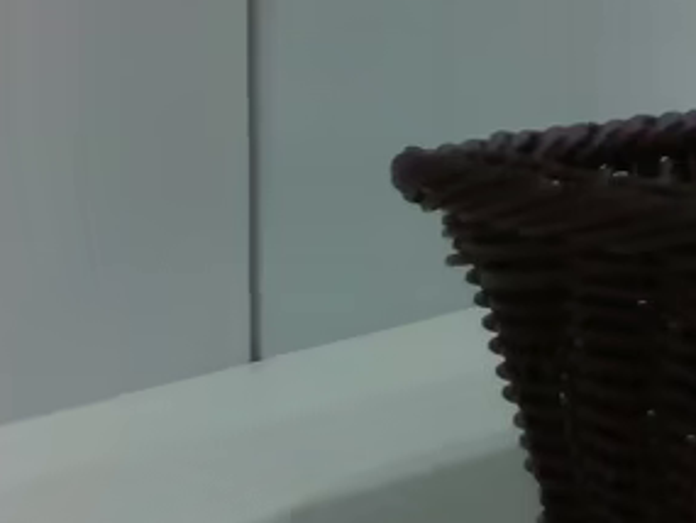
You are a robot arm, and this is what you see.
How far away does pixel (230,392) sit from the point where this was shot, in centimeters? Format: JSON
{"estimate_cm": 62.4}
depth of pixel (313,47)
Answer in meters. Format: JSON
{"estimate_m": 0.623}
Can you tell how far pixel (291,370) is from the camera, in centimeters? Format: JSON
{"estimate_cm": 64.8}
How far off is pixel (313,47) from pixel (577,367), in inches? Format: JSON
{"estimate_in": 10.0}
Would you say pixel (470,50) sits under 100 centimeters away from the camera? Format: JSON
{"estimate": true}
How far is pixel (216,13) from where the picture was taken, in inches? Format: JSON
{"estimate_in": 23.2}
